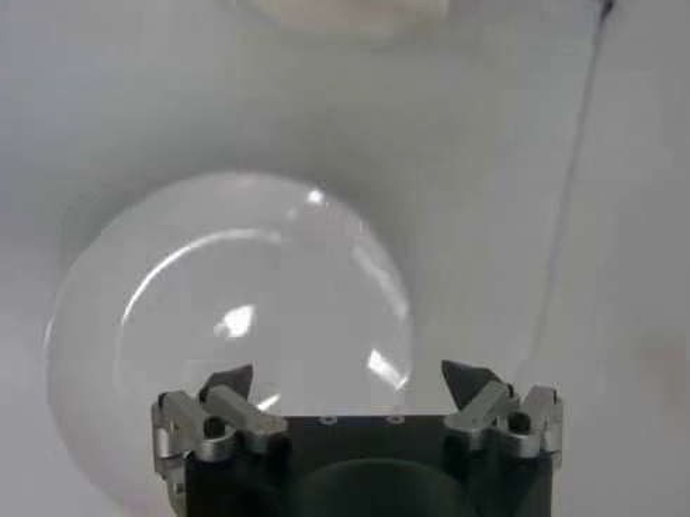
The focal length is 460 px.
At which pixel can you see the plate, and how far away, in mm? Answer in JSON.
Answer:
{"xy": [228, 323], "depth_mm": 409}

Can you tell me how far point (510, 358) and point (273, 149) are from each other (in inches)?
13.44

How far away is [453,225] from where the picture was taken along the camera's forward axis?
482 millimetres

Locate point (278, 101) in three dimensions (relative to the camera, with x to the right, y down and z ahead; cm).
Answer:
(-5.9, -14.0, 41.4)

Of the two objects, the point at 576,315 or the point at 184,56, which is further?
the point at 576,315

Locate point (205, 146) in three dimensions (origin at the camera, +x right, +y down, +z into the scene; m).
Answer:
(-0.120, -0.096, 0.396)

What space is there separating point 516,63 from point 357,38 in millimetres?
179

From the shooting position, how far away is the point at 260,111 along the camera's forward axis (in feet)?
1.344

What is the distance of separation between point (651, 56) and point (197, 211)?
0.472 metres

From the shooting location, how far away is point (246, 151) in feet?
1.338

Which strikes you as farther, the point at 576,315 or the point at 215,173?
the point at 576,315

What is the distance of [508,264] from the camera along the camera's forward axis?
50.9 cm

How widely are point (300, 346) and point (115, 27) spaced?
0.310 metres

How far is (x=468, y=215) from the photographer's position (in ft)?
1.601

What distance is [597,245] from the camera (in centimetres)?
49.3

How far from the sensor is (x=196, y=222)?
385 millimetres

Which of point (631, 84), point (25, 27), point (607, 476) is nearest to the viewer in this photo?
point (25, 27)

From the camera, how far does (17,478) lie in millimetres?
360
